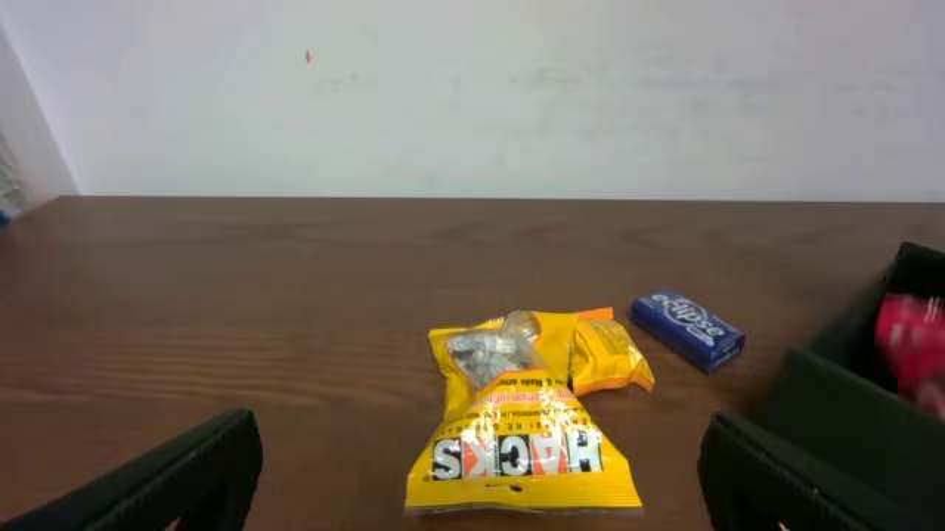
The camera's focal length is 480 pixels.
A list of the two items meant to run from right to left was accidentally written left to right. Which item heads that mistaken list, the yellow packet at (520, 455) or the blue Dairy Milk bar?
A: the yellow packet
B: the blue Dairy Milk bar
-> A
If this photo were printed on thin paper and held up to a light, would the blue Dairy Milk bar look to the left or right of the yellow packet at (520, 455) when seen from the front?
A: left
B: right
-> B
Treating the image as a 2D array with row 0 at the bottom, is the blue Dairy Milk bar in a higher-numbered row than the yellow packet at (520, 455)?
A: no
B: yes
-> B
Which of the blue Dairy Milk bar or the yellow packet at (520, 455) has the larger y coordinate if y increases downward in the image?
A: the blue Dairy Milk bar
B: the yellow packet
-> B
